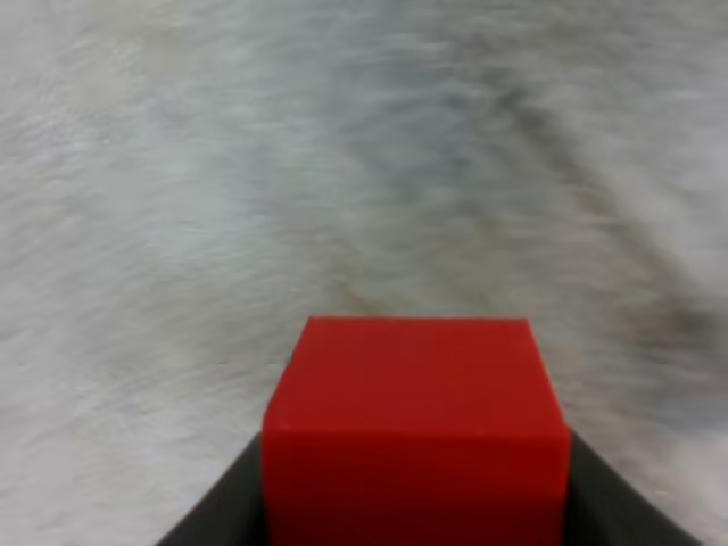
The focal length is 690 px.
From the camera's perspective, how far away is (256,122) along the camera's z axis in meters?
0.18

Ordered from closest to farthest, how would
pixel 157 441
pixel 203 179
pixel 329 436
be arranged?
pixel 329 436 < pixel 203 179 < pixel 157 441

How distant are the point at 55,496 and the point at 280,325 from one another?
0.09m

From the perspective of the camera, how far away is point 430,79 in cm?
18.0

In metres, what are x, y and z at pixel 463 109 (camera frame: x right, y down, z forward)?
(0.024, -0.046, 0.183)

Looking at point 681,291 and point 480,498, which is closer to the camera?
point 480,498

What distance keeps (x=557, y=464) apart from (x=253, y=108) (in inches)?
5.02

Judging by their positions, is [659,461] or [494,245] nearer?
[494,245]

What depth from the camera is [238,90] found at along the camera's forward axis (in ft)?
0.59

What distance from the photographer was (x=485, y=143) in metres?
0.19

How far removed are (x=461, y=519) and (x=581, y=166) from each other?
12.6cm

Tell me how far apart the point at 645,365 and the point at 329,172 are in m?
0.11

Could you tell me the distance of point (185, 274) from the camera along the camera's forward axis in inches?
7.62

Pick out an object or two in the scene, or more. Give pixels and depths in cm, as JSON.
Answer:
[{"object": "red cube", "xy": [415, 432], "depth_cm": 8.8}]

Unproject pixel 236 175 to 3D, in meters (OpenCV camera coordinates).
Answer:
(-0.037, -0.029, 0.186)

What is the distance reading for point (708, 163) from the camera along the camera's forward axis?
191 mm

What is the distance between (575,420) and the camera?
209 millimetres

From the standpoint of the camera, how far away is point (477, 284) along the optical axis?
0.648 ft
